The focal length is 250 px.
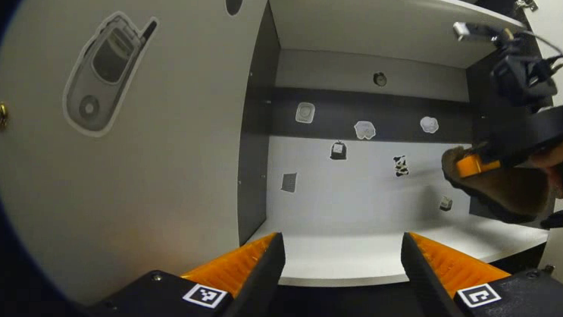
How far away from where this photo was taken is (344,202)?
19.22 inches

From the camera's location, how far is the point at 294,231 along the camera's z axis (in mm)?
436

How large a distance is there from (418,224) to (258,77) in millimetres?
446

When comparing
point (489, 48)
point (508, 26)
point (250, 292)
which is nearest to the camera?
point (250, 292)

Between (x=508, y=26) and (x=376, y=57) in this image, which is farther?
(x=376, y=57)

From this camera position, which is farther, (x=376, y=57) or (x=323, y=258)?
(x=376, y=57)

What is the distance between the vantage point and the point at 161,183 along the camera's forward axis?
114 mm

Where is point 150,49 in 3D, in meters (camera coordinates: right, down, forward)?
(-0.062, -0.050, 0.086)

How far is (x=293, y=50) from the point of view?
19.47 inches

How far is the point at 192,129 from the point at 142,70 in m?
0.060

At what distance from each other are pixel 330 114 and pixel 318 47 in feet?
0.568

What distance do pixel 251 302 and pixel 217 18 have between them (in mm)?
189

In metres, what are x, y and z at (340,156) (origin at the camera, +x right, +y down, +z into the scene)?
(0.120, -0.004, 0.482)

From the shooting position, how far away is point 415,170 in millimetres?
461

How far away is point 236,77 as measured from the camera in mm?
204

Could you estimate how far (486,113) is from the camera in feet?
1.231

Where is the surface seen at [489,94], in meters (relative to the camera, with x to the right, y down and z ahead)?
(0.437, -0.148, 0.359)

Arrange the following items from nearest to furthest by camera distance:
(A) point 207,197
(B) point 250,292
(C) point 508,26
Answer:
(B) point 250,292, (A) point 207,197, (C) point 508,26

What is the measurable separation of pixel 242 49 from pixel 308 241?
32.7cm

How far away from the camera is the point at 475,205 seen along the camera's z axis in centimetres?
42.1

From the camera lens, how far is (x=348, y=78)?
0.476 meters

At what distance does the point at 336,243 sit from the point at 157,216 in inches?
12.59
